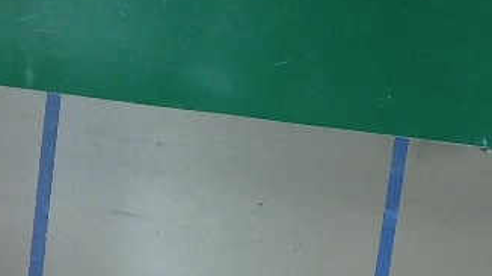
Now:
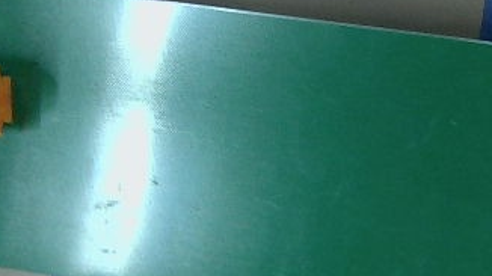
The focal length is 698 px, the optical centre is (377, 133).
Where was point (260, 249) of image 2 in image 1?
[248, 64]
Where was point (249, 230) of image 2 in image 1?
[238, 48]
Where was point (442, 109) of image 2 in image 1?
out of view
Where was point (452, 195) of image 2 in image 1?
[409, 15]
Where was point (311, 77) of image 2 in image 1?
out of view
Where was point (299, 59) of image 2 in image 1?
out of view
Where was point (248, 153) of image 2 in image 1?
out of view
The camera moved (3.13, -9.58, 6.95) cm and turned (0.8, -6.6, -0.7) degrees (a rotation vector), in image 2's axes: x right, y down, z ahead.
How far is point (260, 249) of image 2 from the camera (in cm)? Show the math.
Match in image 1: (248, 64)
Lens distortion: small
Without the rotation = (248, 64) rotated by (-0.8, 6.6, 0.7) degrees = (331, 74)
Disparity in y = 74 − 249 = -175 px
Pixels from centre = 74 − 133 = -59 px
Depth = (focal length × move down − pixels from centre × move ahead) / disparity = (698 × (-9.58) − (-59) × 6.95) / (-175) = (-6686.84 − (-410.05)) / (-175) = -6276.79 / (-175) = 35.9 cm
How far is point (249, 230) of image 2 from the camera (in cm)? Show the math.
Match in image 1: (238, 48)
Lens distortion: small
Without the rotation = (238, 48) rotated by (-0.8, 6.6, 0.7) degrees = (321, 58)
Disparity in y = 58 − 230 = -172 px
Pixels from centre = 58 − 133 = -75 px
Depth = (focal length × move down − pixels from centre × move ahead) / disparity = (698 × (-9.58) − (-75) × 6.95) / (-172) = (-6686.84 − (-521.25)) / (-172) = -6165.59 / (-172) = 35.8 cm
